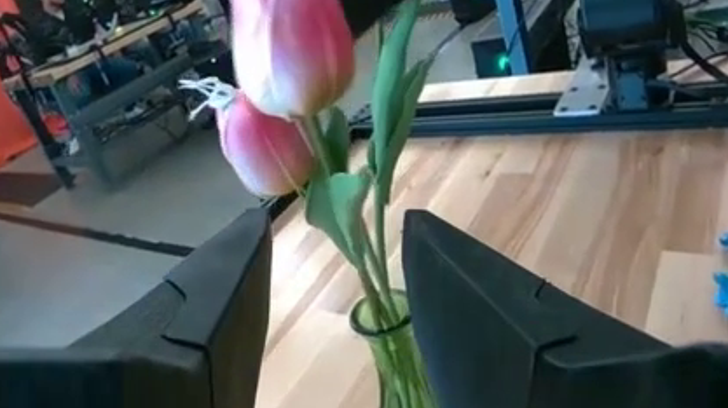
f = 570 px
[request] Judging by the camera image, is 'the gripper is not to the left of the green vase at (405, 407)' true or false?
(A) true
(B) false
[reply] B
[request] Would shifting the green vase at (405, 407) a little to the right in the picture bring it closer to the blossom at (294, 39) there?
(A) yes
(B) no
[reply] B
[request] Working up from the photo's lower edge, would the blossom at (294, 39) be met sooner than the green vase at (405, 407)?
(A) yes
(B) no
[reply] B
